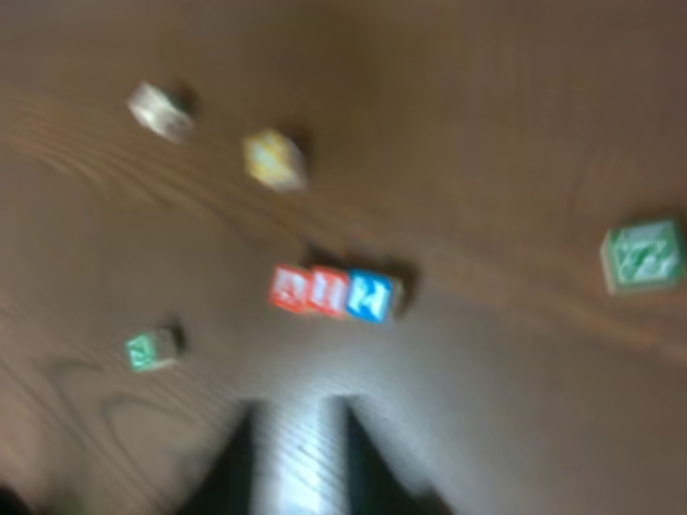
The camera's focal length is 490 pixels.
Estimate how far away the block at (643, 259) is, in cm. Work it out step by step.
Actual size ≈ 3.5 cm
Endpoints: (638, 224), (649, 289)
Size in the image = √((649 - 638)² + (289 - 224)²) = 66 px
Depth = focal length × actual size / size in the image = 490 × 3.5 / 66 = 26.0 cm
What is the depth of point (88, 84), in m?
0.548
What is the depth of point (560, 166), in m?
0.309
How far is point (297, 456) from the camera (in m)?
0.384
